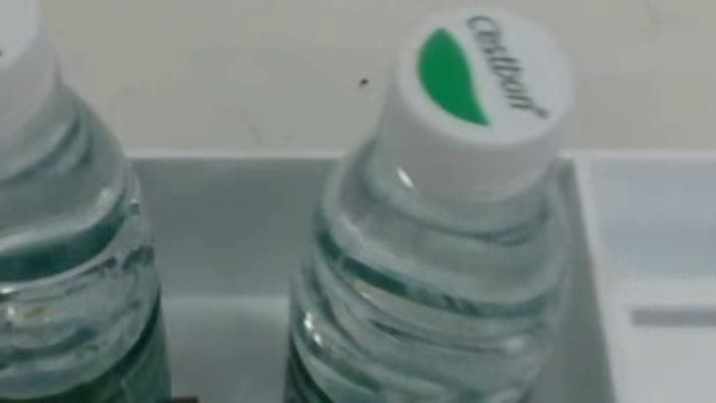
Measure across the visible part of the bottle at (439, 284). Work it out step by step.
Actual size ≈ 5.6 cm
Endpoints: (311, 240), (556, 324)
Size in pixels = √((556 - 311)² + (324 - 240)²) = 259 px
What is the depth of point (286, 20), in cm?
46.6
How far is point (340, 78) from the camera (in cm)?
45.1
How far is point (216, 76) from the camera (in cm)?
45.0
